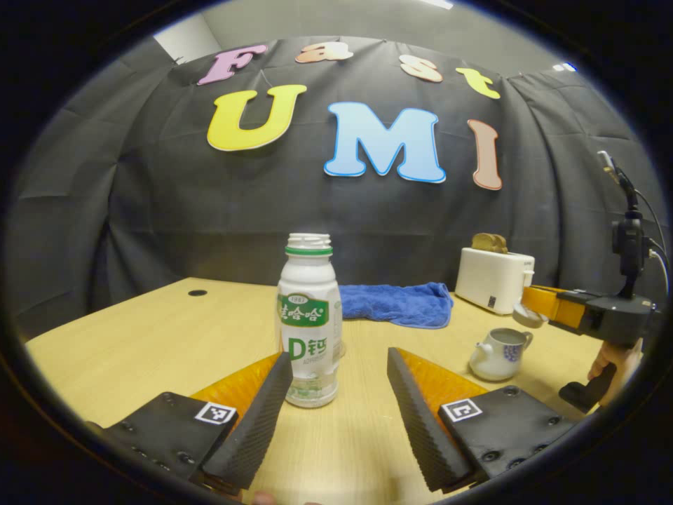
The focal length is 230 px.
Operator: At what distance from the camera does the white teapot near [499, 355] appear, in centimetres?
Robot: 20.5
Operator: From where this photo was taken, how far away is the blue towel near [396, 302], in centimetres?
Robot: 47.9
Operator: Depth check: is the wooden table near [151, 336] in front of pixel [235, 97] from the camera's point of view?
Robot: Yep
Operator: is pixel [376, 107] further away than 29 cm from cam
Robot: Yep
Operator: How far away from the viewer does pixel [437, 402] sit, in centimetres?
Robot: 7.3
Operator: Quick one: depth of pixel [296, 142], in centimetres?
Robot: 61.4
